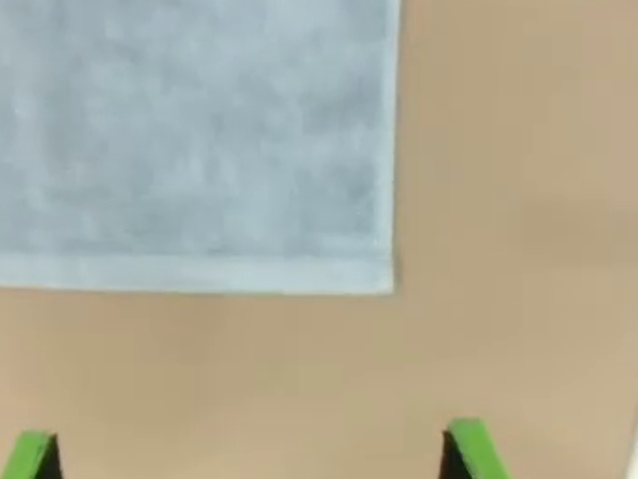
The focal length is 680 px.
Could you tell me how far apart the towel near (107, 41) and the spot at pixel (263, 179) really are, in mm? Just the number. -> 104
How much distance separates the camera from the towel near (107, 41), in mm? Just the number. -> 312
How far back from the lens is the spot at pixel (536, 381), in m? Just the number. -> 0.348
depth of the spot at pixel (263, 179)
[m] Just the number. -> 0.326
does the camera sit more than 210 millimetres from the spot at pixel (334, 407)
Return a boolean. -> true
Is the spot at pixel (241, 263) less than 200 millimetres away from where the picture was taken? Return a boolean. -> false
